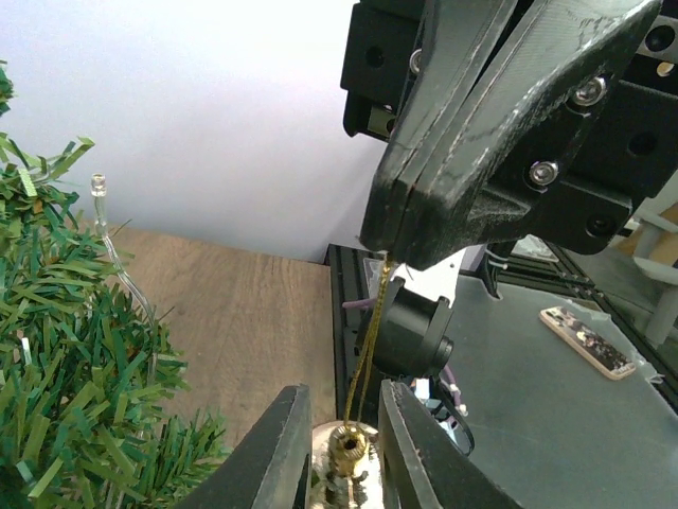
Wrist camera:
> Tell me which of point (226, 181) and point (556, 90) sits nearer to the lens.
Point (556, 90).
> How far does the camera sit from point (457, 410)?
48.7cm.
> is point (97, 455) further away than 5cm from cam
Yes.
> 100cm — is point (604, 323) closer than that to the camera?
Yes.
> how far away is point (176, 21) from the camera in this shot
53.8cm.
> Roughly how far is point (556, 90) from point (43, 429) in the actual scene?
12.4cm.
